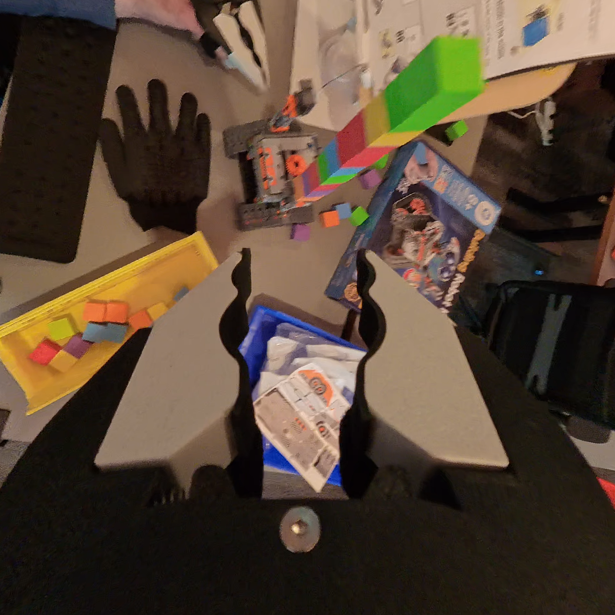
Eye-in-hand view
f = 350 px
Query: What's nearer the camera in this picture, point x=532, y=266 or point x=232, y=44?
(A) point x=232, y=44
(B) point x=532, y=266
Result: A
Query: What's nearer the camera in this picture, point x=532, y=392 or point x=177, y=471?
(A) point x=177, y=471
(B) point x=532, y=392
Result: A
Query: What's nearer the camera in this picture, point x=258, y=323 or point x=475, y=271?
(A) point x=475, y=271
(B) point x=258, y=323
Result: B
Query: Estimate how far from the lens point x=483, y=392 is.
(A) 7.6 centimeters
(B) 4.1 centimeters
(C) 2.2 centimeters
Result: A
